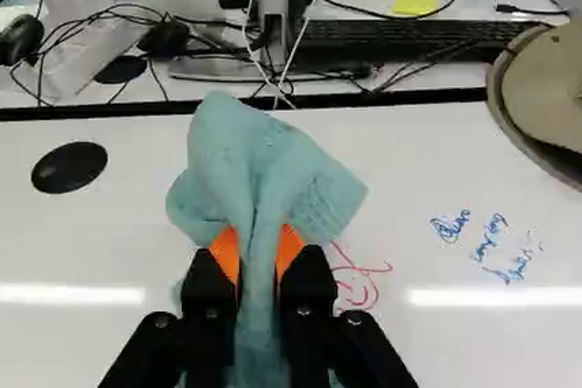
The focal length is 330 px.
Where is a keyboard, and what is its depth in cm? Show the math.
Pixel: (338, 43)
Endpoints: (301, 45), (506, 45)
Apparent size = 506 - 301 = 205 px
Physical size ≈ 30.5 cm
Depth = focal length · physical size / apparent size = 330 · 30.5 / 205 = 49.1 cm
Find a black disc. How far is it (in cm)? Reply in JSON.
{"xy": [73, 165], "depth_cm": 39.5}
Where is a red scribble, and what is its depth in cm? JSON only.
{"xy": [361, 286], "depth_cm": 28.4}
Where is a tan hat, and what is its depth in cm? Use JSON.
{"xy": [574, 100], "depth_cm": 40.5}
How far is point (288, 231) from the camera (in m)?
0.15
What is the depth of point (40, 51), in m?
0.48
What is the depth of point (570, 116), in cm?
38.6
